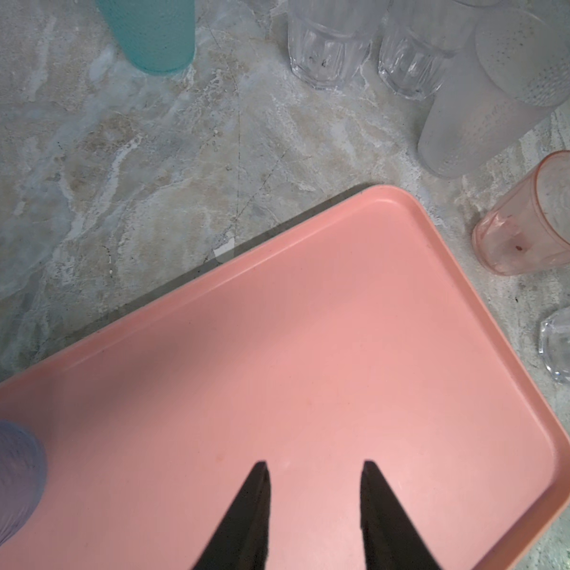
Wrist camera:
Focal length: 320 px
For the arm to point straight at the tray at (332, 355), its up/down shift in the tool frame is 61 mm down.
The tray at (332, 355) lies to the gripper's right.
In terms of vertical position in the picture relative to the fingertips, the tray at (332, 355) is further up.
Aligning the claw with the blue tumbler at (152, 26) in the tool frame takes 118 mm left and 143 mm up.
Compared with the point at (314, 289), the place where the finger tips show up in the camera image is lower.
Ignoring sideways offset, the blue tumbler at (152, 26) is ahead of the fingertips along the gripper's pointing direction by 224 mm.
